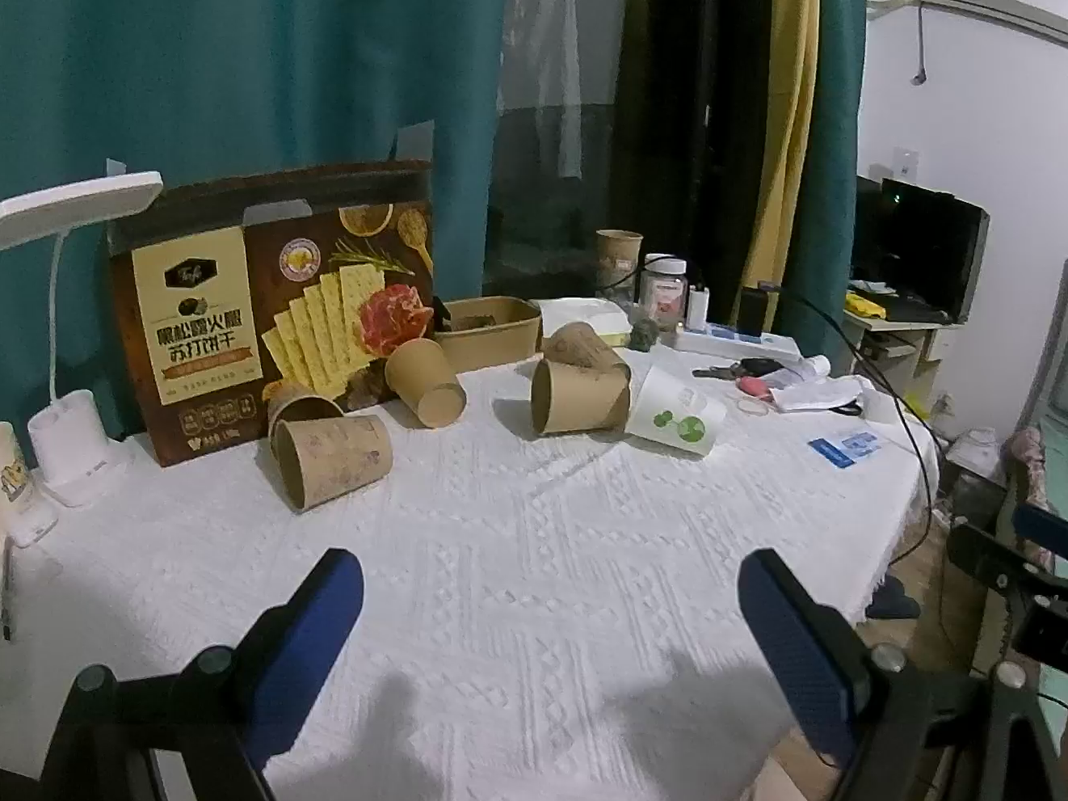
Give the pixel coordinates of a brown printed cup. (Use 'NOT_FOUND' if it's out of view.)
334,461
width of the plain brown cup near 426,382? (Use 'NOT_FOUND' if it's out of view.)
approximately 6.2 cm
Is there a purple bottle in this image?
no
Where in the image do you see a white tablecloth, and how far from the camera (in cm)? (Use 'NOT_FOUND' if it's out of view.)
555,592, 31.9 cm
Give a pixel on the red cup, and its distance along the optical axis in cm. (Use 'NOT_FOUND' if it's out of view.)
NOT_FOUND
